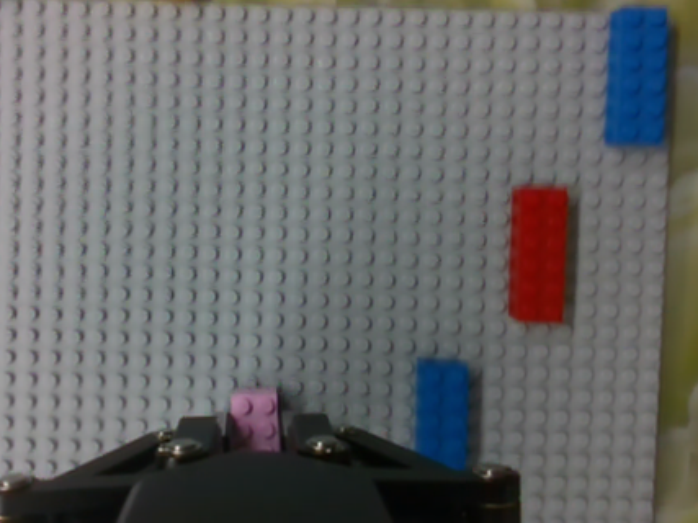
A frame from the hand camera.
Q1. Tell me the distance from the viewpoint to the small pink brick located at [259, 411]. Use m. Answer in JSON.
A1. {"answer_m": 0.246}

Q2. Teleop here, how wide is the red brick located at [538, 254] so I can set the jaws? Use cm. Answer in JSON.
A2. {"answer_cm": 1.8}

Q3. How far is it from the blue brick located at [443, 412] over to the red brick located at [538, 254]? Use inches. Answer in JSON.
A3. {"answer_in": 2.5}

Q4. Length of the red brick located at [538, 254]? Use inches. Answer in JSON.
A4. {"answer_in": 1.8}

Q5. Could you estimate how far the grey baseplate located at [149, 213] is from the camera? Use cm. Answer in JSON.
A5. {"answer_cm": 25.9}

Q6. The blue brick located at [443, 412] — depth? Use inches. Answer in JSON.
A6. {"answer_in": 9.9}

